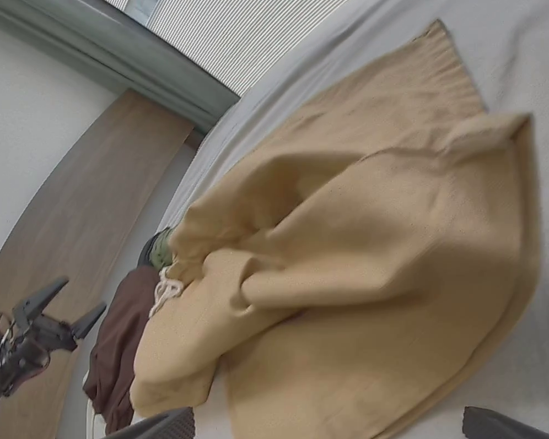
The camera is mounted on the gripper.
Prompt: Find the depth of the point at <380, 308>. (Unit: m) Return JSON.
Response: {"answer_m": 0.122}

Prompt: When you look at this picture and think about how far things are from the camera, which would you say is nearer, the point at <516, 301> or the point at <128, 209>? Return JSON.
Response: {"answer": "point at <516, 301>"}

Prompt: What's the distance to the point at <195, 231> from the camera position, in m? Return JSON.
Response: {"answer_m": 0.306}

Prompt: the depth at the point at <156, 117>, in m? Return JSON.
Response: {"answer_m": 1.370}

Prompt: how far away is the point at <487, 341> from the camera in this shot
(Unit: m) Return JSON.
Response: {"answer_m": 0.078}

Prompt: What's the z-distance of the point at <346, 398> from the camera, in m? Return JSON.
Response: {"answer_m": 0.115}

